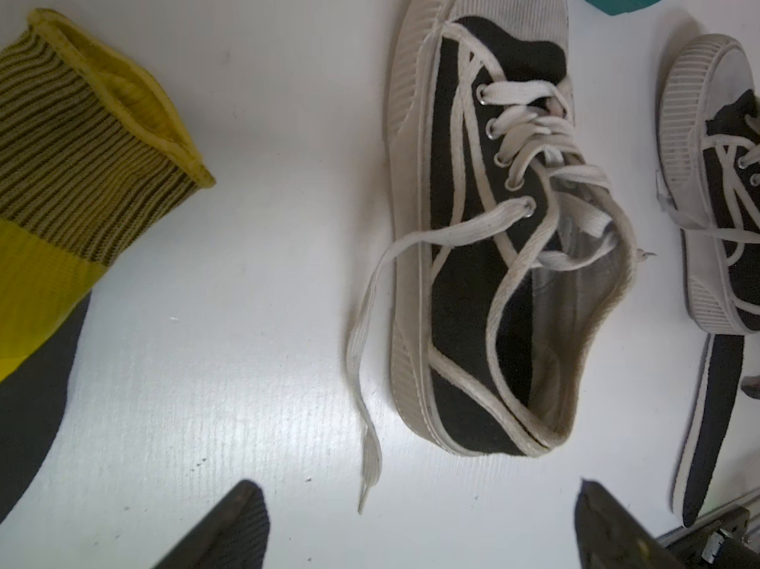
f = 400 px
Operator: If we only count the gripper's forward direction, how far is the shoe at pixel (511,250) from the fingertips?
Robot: 8.3 cm
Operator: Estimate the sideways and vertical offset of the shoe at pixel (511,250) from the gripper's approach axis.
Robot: Right: 3.6 cm, up: 2.6 cm
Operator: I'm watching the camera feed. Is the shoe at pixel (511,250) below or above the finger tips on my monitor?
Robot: Above
